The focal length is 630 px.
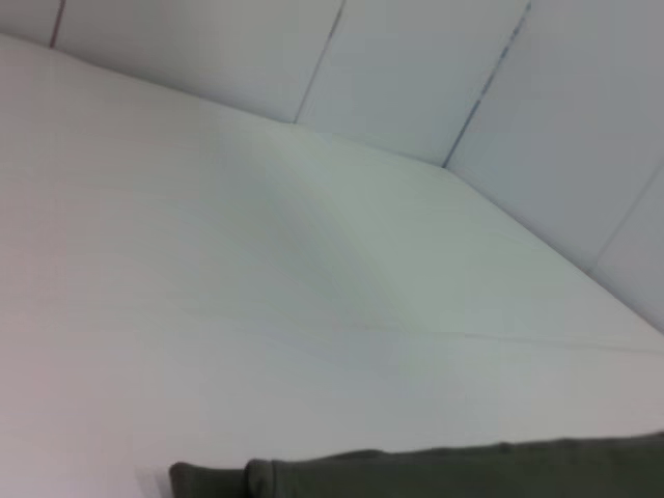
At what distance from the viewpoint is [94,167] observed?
0.595m

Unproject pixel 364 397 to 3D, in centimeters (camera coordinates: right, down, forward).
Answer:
(2.8, 10.3, 44.7)

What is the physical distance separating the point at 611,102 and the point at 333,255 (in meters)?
0.653

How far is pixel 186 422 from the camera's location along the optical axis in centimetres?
35.2

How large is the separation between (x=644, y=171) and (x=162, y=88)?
0.744 meters

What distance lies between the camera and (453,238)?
0.895 m

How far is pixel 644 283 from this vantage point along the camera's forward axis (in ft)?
3.184

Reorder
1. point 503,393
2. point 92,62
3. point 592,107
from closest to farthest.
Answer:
point 503,393, point 92,62, point 592,107

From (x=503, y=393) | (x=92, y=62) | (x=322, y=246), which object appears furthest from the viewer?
(x=92, y=62)

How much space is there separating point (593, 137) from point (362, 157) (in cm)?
38.5

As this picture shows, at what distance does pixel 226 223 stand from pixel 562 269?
0.616 meters

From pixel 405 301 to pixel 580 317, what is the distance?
319 mm

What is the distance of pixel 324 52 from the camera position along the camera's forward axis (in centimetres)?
101.7

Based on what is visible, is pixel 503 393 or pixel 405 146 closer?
pixel 503 393

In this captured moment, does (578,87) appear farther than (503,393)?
Yes

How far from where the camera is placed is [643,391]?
69.0cm

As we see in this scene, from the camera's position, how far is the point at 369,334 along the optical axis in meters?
0.534

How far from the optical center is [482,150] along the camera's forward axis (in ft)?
4.065

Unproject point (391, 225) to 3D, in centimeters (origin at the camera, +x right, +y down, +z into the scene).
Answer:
(8.7, -3.5, 82.3)

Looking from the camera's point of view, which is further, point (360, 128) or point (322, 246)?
point (360, 128)

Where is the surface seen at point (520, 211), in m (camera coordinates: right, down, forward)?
(0.357, -0.076, 1.160)

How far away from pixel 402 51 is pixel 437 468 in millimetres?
838

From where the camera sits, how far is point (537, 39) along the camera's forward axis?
1.161 meters
